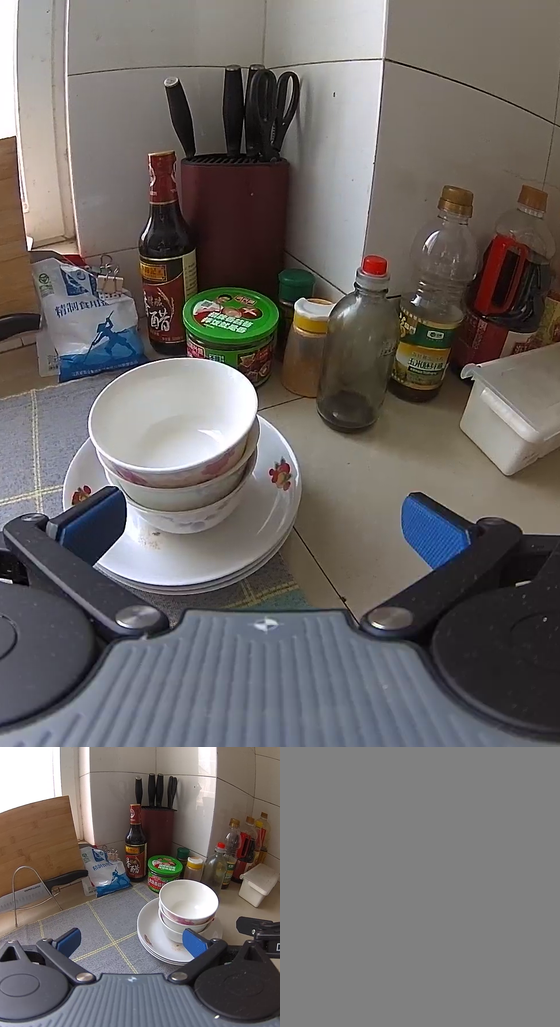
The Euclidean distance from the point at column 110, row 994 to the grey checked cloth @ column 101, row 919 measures 35.6 centimetres.
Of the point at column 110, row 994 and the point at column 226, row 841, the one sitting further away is the point at column 226, row 841.
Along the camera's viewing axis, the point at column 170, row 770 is 43.9 centimetres out.
